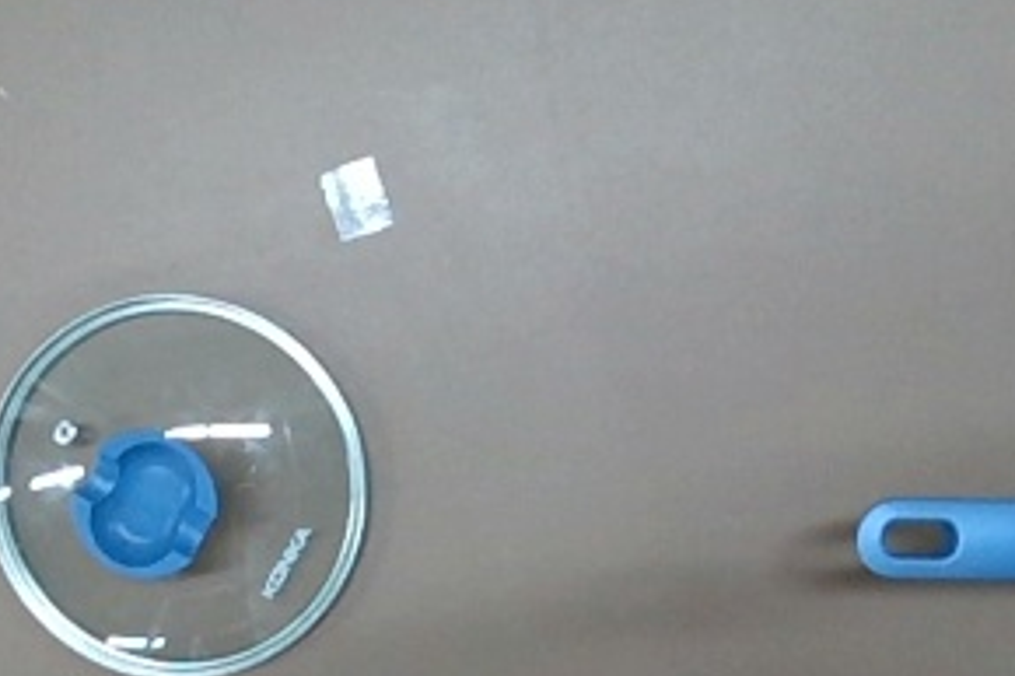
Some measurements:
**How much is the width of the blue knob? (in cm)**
Roughly 5.5 cm

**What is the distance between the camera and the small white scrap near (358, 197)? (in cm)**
Roughly 58.3 cm

